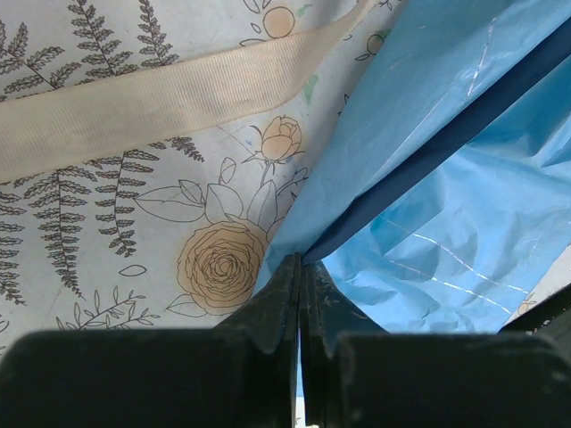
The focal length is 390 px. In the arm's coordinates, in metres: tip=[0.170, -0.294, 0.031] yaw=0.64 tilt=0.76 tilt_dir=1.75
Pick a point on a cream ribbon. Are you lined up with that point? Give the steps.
Cream ribbon: at (2, 142)
Going straight down, the gripper lands at: (287, 251)
Gap right in the image ≈ -0.096 m
Gap up in the image ≈ 0.048 m
Image right, in the arm's axes = (cos(yaw), sin(yaw)) = (cos(0.64), sin(0.64)) = (0.802, 0.597)
Image up, in the arm's axes = (-sin(yaw), cos(yaw)) = (-0.597, 0.802)
Move = gap right × image right + gap up × image up = -0.096 × (0.802, 0.597) + 0.048 × (-0.597, 0.802) = (-0.106, -0.019) m
Target = tip + move = (0.170, -0.294) + (-0.106, -0.019) = (0.064, -0.313) m
Distance to move = √((-0.106)² + (-0.019)²) = 0.108 m
Lined up (within 0.02 m)? 0.108 ≥ 0.02, so no
